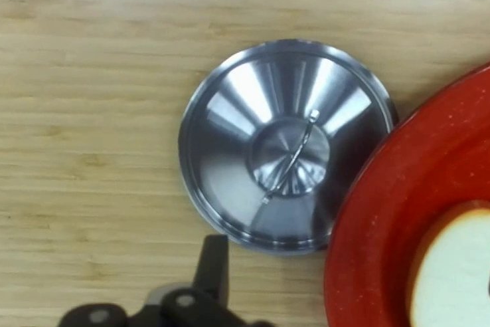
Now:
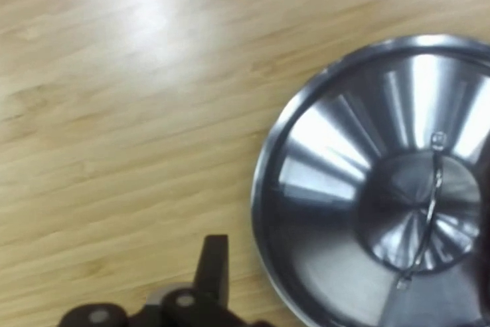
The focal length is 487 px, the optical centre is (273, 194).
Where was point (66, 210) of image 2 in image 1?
[42, 83]
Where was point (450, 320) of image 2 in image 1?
[287, 230]
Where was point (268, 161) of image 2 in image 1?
[203, 92]
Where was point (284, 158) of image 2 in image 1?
[215, 93]
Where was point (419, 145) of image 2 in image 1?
[305, 115]
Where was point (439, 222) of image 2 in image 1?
[300, 167]
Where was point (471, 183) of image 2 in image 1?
[326, 147]
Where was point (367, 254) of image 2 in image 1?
[249, 175]
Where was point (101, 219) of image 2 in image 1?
[68, 97]
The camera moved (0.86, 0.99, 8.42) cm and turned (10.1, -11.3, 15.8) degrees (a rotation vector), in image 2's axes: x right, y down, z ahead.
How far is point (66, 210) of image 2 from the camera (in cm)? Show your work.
In image 1: (42, 83)
Lens distortion: small
Corrected for the turn = (42, 83) rotated by (-10.1, 11.3, -15.8) degrees = (144, 223)
Parallax in x = 144 - 66 = 78 px
Pixels from centre = 144 - 273 = -129 px
Depth = (focal length × move right - pixels from centre × move ahead) / parallax = (487 × 0.86 - (-129) × 8.42) / 78 = (418.82 - (-1086.18)) / 78 = 1505 / 78 = 19.3 cm
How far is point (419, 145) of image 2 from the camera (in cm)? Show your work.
In image 1: (305, 115)
Lens distortion: small
Corrected for the turn = (305, 115) rotated by (-10.1, 11.3, -15.8) degrees = (390, 181)
Parallax in y = 181 - 145 = 36 px
Pixels from centre = 181 - 194 = -13 px
Depth = (focal length × move down - pixels from centre × move ahead) / parallax = (487 × 0.99 - (-13) × 8.42) / 36 = (482.13 - (-109.46)) / 36 = 591.59 / 36 = 16.4 cm
